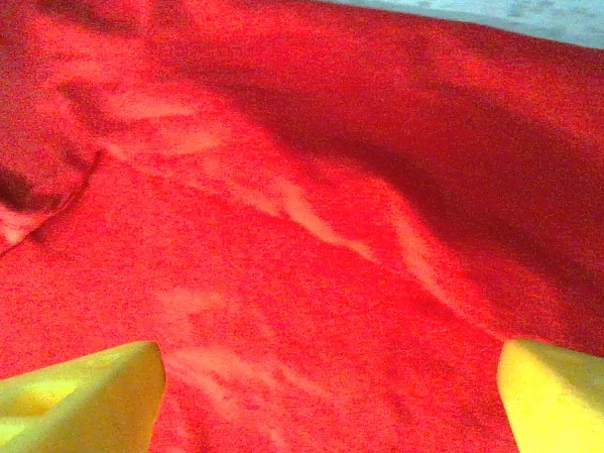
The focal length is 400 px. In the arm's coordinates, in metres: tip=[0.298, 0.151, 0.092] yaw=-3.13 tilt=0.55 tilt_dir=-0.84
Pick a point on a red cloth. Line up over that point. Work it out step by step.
Red cloth: at (339, 200)
Going straight down, the gripper lands at: (401, 285)
Error right in the picture ~ -0.022 m
Error up in the picture ~ 0.036 m
Picture right, in the arm's axes = (cos(yaw), sin(yaw)) = (cos(-3.13), sin(-3.13)) = (-1.000, -0.012)
Picture up, in the arm's axes = (-sin(yaw), cos(yaw)) = (0.012, -1.000)
Move = error right * picture right + error up * picture up = -0.022 * (-1.000, -0.012) + 0.036 * (0.012, -1.000) = (0.022, -0.036) m
Goal = tip + move = (0.298, 0.151) + (0.022, -0.036) = (0.320, 0.115) m
Distance to move = sqrt(0.022**2 + (-0.036)**2) = 0.042 m
Lined up before moving (within 0.02 m)? 0.042 >= 0.02, so no
